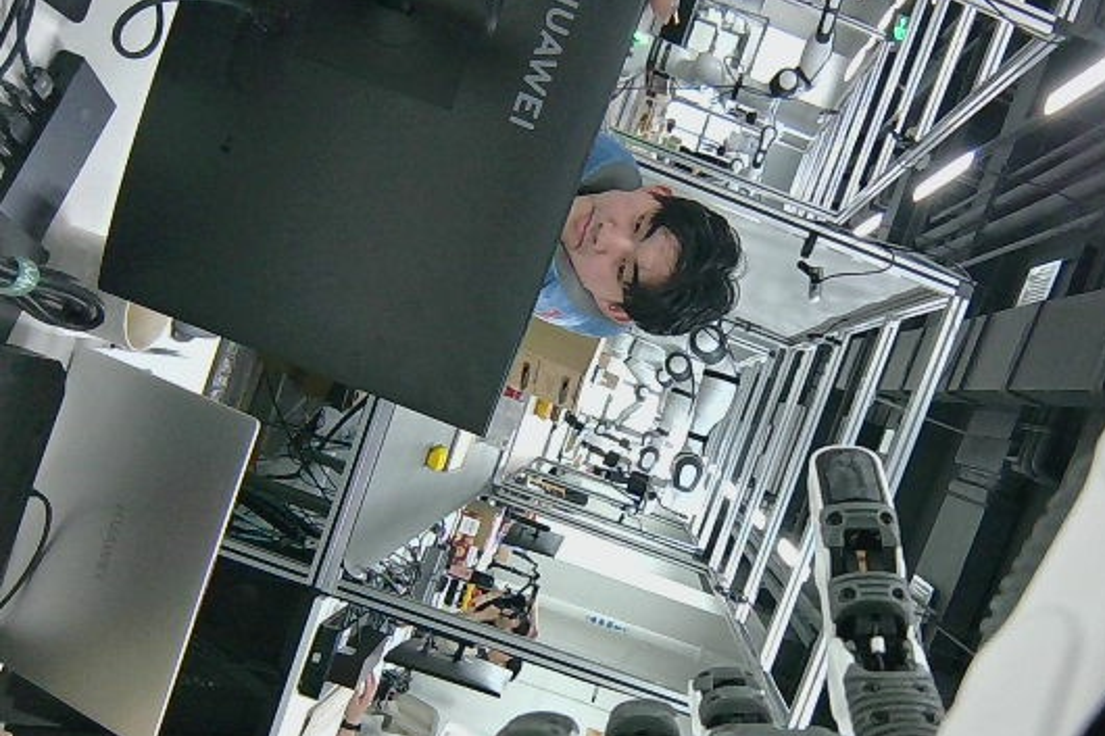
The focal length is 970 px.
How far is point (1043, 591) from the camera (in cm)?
8.4
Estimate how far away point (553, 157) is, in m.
0.680
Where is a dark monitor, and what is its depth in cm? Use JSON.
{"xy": [349, 186], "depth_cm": 68.9}
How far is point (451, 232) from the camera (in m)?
0.686
